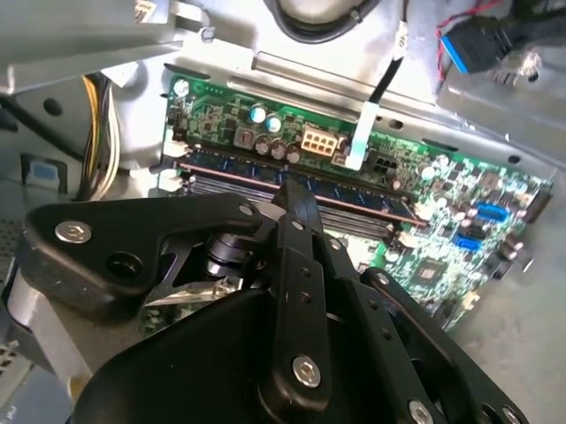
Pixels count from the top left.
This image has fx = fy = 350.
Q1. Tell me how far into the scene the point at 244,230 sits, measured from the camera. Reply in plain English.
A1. In this image, the depth of the point at 244,230 is roughly 10.7 centimeters.

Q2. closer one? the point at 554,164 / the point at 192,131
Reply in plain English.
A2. In the depth comparison of the point at 554,164 and the point at 192,131, the closer one is the point at 554,164.

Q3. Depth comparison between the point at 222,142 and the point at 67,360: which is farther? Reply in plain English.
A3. Ranking the point at 222,142 and the point at 67,360 by depth, the farther comes out as the point at 222,142.

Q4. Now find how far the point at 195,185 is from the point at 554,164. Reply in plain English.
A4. The 3D distance between the point at 554,164 and the point at 195,185 comes to 17.2 centimeters.

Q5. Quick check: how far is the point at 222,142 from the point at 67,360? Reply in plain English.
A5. The segment joining the point at 222,142 and the point at 67,360 has a length of 15.4 centimeters.

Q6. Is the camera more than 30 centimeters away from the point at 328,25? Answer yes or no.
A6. No.

